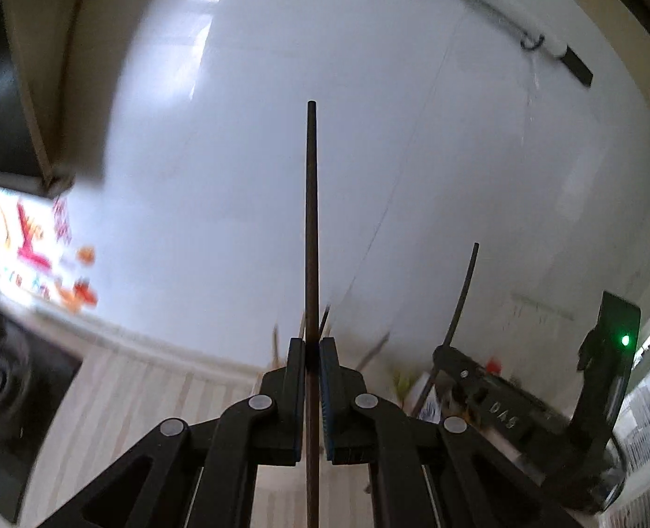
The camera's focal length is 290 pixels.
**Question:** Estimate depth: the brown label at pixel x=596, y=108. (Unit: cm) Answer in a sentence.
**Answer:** I can't find the brown label in this picture.

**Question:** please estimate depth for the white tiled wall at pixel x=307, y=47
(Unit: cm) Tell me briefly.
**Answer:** Roughly 21.6 cm.

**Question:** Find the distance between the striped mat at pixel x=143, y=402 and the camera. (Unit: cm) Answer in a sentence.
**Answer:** It's 38.4 cm away.

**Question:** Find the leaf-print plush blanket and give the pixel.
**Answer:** I can't see the leaf-print plush blanket here.

